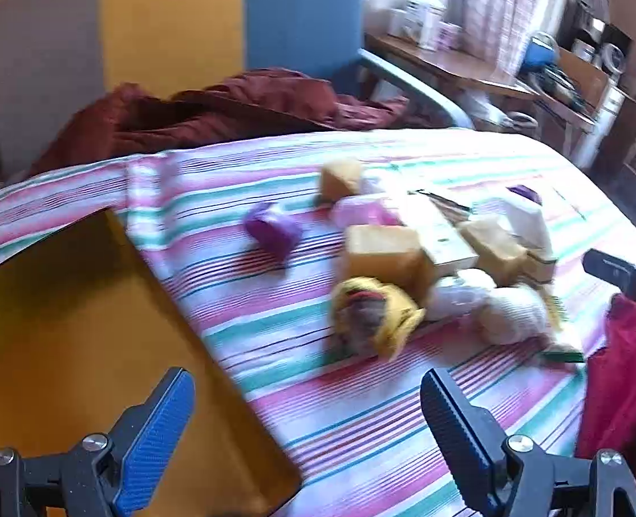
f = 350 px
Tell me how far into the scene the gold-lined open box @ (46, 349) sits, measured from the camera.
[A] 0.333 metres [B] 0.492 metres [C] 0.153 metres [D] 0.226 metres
[D] 0.226 metres
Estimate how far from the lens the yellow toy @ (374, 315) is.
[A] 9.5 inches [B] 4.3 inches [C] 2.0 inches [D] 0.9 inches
[A] 9.5 inches
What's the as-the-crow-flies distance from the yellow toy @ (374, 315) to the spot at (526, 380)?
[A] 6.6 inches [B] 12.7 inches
[A] 6.6 inches
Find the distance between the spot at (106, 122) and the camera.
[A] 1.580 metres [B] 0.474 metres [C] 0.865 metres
[B] 0.474 metres
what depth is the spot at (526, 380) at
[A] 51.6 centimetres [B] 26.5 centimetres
[B] 26.5 centimetres
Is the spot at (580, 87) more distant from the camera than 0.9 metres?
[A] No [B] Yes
[B] Yes
